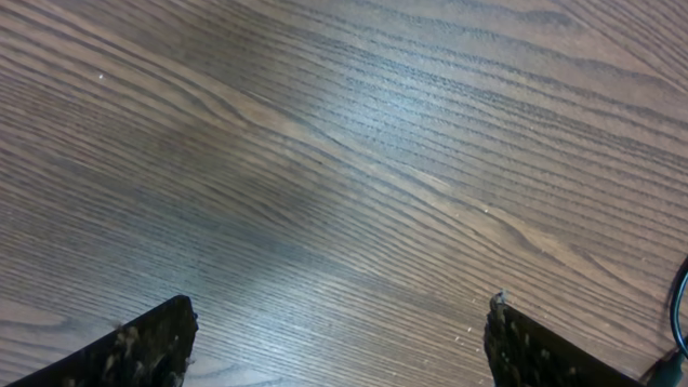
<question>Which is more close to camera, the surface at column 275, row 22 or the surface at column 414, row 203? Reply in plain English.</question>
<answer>The closer one is the surface at column 275, row 22.</answer>
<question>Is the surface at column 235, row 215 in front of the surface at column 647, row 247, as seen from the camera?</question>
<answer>yes</answer>
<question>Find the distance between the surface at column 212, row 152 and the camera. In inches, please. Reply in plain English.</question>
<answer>7.6 inches.</answer>
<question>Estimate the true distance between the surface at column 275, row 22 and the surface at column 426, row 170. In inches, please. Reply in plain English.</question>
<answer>I'd say 4.7 inches.</answer>
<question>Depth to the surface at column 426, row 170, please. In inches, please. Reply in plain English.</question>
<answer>Maybe 8.4 inches.</answer>
